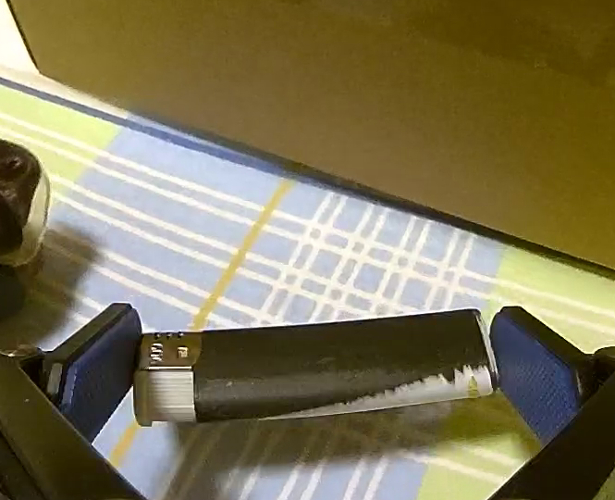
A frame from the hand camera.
lens-to-point column 35, row 118 distance: 25.3 cm
point column 299, row 481 distance from lens: 17.1 cm
further back: point column 549, row 482 or point column 292, row 221: Point column 292, row 221
depth of point column 421, row 189: 20.4 cm
camera range to point column 266, row 97: 20.3 cm
point column 566, row 289 depth (from camera): 19.6 cm
point column 421, row 189 / point column 299, row 481 distance: 9.1 cm
